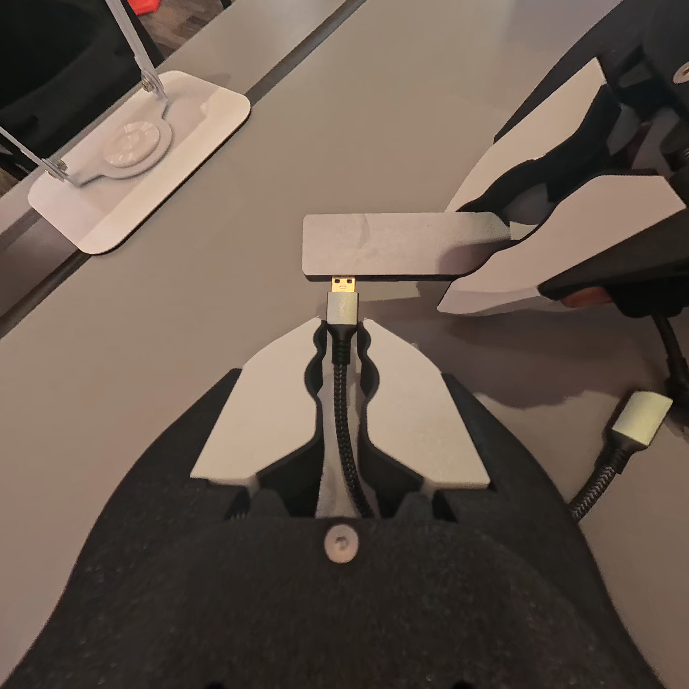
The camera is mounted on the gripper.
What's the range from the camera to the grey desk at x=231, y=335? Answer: About 8.6 in
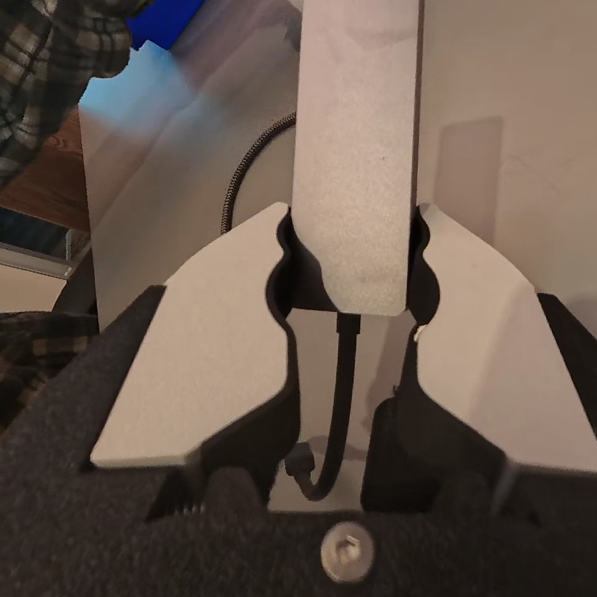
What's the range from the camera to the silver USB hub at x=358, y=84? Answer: About 4.2 in
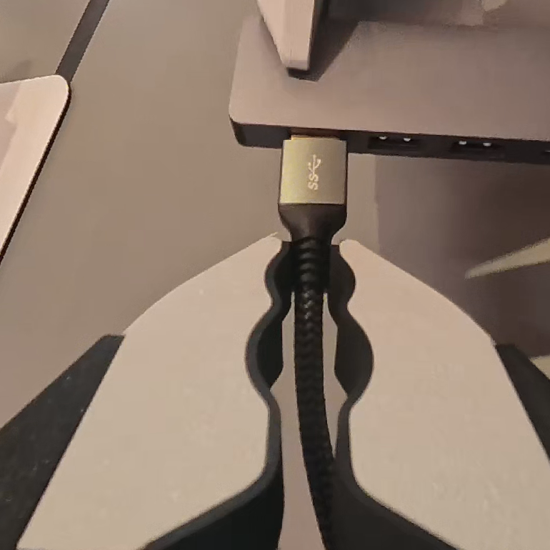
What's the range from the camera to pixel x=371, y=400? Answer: About 3.2 in
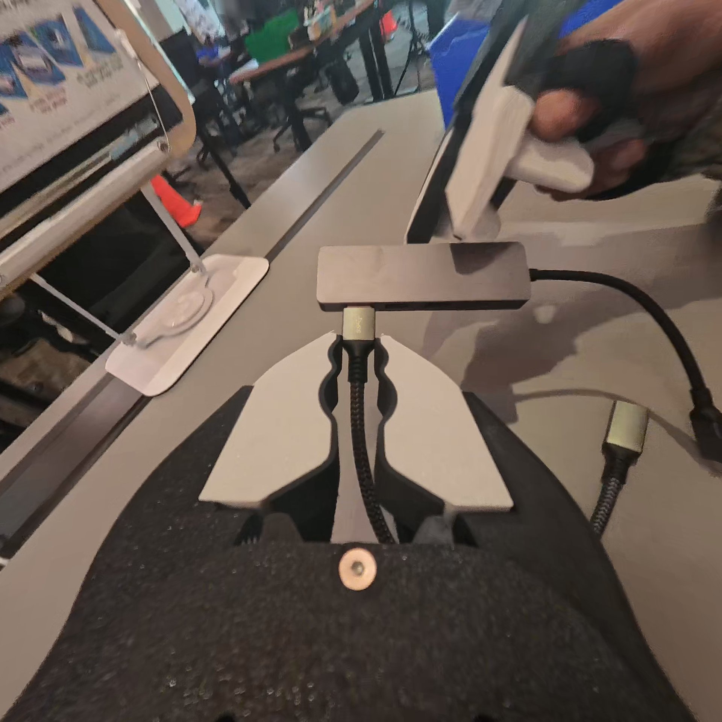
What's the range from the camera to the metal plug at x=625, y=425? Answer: About 6.7 in
